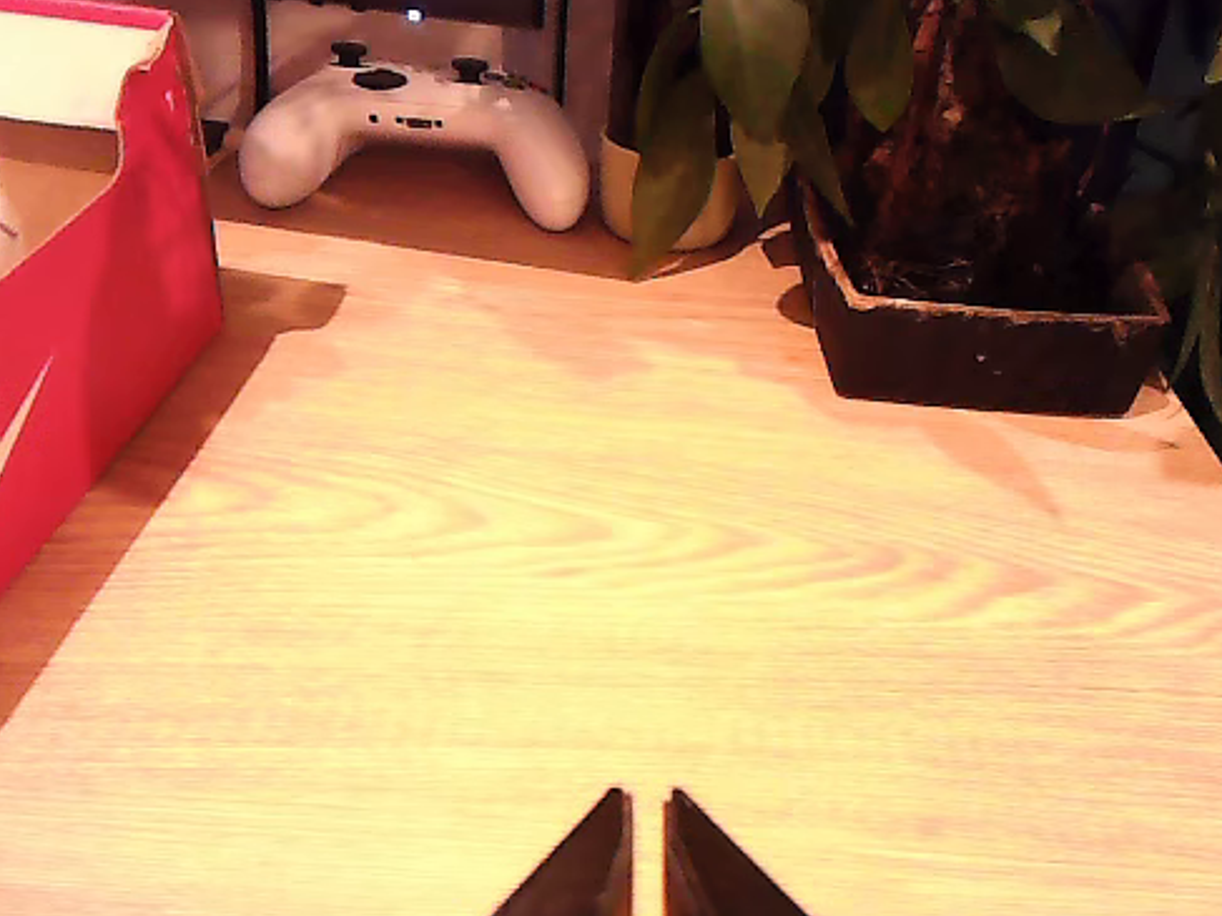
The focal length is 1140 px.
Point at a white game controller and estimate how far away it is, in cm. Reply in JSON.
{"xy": [412, 114], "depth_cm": 52.5}
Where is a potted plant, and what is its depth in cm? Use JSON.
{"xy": [992, 324], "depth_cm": 40.8}
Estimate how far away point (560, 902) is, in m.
0.100
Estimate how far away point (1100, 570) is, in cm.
36.3
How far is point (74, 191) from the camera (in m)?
0.404
